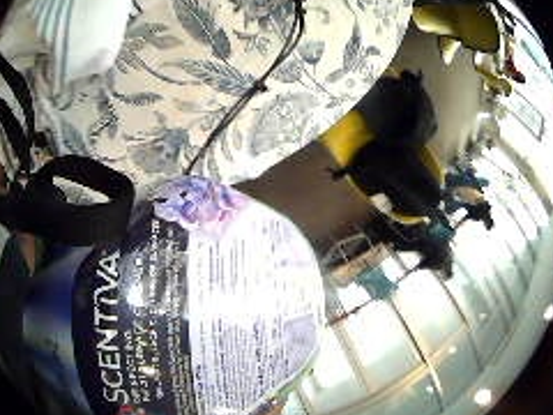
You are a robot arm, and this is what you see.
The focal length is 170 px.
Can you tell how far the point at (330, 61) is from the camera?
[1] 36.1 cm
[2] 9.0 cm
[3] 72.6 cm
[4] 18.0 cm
[4] 18.0 cm
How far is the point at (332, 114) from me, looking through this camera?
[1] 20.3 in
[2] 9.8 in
[2] 9.8 in
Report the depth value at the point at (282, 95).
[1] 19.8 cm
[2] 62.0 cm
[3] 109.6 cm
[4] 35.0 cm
[1] 19.8 cm
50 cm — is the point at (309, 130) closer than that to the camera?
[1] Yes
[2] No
[1] Yes
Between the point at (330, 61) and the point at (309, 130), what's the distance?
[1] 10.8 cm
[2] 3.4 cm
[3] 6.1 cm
[1] 10.8 cm
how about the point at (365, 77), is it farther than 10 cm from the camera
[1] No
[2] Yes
[2] Yes
